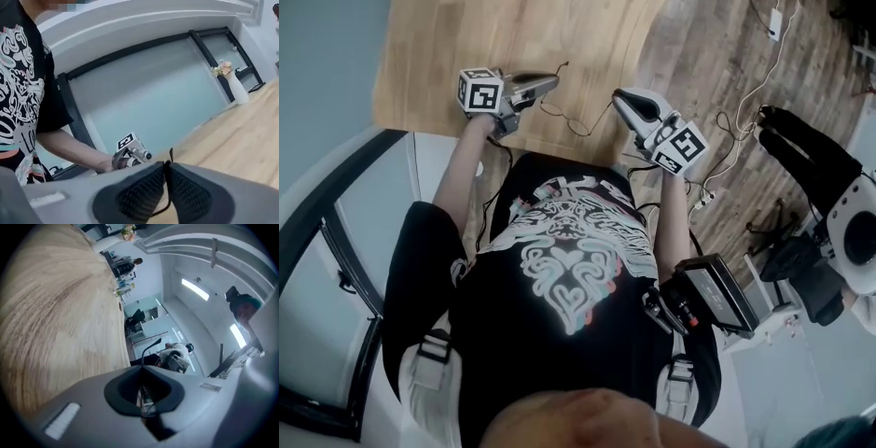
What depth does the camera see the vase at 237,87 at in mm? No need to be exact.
570 mm.

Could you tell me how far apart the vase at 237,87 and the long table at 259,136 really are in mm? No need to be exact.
Looks like 514 mm.

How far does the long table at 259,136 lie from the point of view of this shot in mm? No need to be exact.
Maybe 222 mm.

